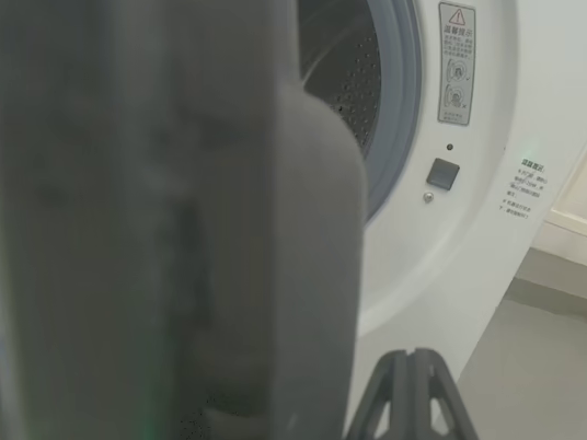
Operator: Determine whether the surface at (409, 241) or the surface at (518, 388) is closer to the camera. Format: JSON
Robot: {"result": "surface at (409, 241)"}
Operator: Judging by depth only, is the surface at (524, 397) nearer to the viewer than the surface at (533, 117)? Format: JSON
Robot: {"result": false}
Operator: depth from camera for the surface at (559, 96)
(Unit: mm) Format: JSON
Robot: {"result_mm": 377}
Operator: how far away is the surface at (428, 7) from the camera in this shot
(Unit: mm) Format: JSON
Robot: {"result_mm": 371}
Operator: Tell me the distance between the surface at (518, 388) and the surface at (559, 96). (Unit: mm) Format: JSON
Robot: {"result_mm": 746}
Operator: I'd like the distance from the camera to the surface at (479, 16). (Unit: mm) Format: JSON
Robot: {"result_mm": 369}
Operator: how far away is the surface at (479, 16) from the surface at (524, 397)
(Unit: mm) Format: JSON
Robot: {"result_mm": 793}
Operator: Please determine how far apart the surface at (428, 7) and the surface at (409, 241) are. (Unit: mm) Format: JSON
Robot: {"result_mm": 182}
